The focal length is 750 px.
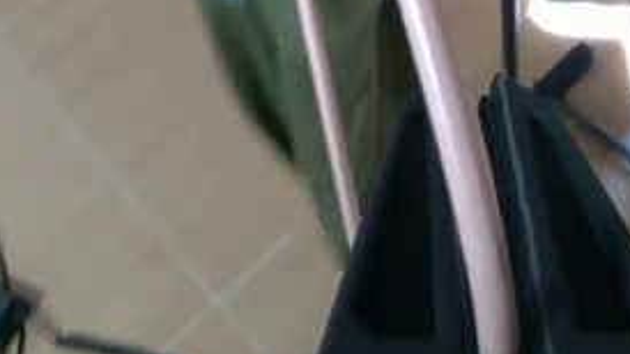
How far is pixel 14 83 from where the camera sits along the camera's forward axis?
5.004ft

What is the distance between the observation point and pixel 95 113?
4.719ft

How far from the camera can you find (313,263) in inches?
46.86

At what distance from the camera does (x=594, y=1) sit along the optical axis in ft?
3.858

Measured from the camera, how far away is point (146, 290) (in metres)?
1.269

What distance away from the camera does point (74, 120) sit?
144.5cm

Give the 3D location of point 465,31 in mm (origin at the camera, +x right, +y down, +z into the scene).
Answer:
(271, -262, 1292)

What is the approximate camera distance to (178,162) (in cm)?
134.1

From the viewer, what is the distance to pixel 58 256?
4.426ft

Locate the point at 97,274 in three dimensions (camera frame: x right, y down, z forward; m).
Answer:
(-0.356, 0.161, 1.310)

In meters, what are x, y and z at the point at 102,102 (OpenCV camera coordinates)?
(-0.390, -0.142, 1.442)

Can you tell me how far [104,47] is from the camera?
1.489 m
